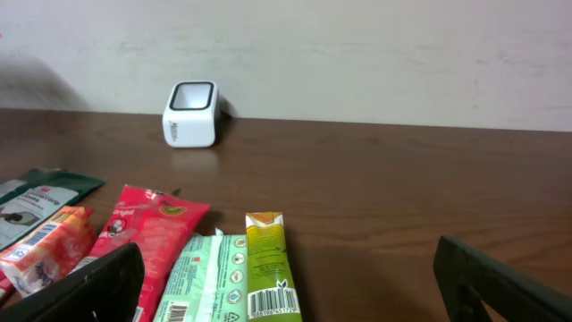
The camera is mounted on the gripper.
Suppose the picture were reflected as in a mirror. Where would the gripper sit relative to the orange packet @ [40, 258], left or right?
(a) right
(b) left
b

For the barcode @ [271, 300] and the green packet @ [54, 188] to be equally far from the camera by moving only the green packet @ [54, 188], should the green packet @ [54, 188] go toward the camera or away from the camera?
(a) away from the camera
(b) toward the camera
b

To narrow the gap between the barcode and the green packet @ [54, 188] by nudging only the green packet @ [54, 188], which side of the green packet @ [54, 188] do you touch, right or left, in the camera's view?
(a) right
(b) left
b

Reading the picture as a north-up map, is the orange packet @ [40, 258] further north than the green packet @ [54, 188]?
(a) yes
(b) no
b

In a depth visualization where nearer surfaces are drawn brighter, which would appear brighter, the barcode or the green packet @ [54, 188]?
(a) the barcode
(b) the green packet
a

If the barcode started tipping sideways toward the orange packet @ [40, 258], which side of the barcode, left or right as the camera sees it, would need a brace?
(a) right
(b) left
b

